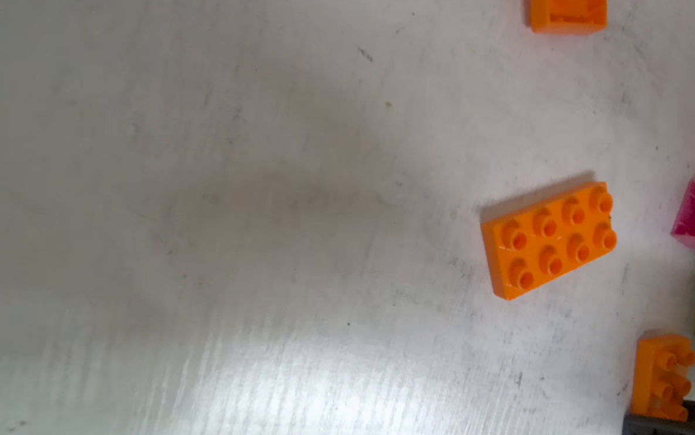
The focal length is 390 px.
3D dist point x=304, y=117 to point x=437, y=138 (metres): 0.050
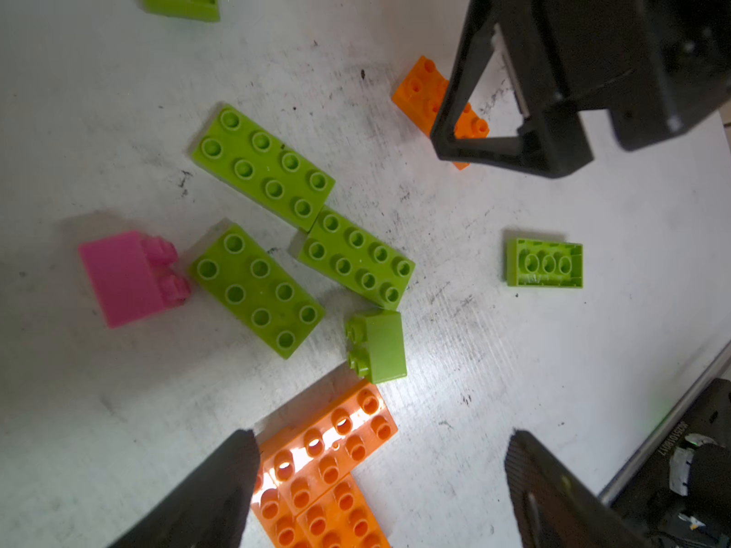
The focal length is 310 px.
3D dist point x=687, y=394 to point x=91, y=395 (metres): 0.453
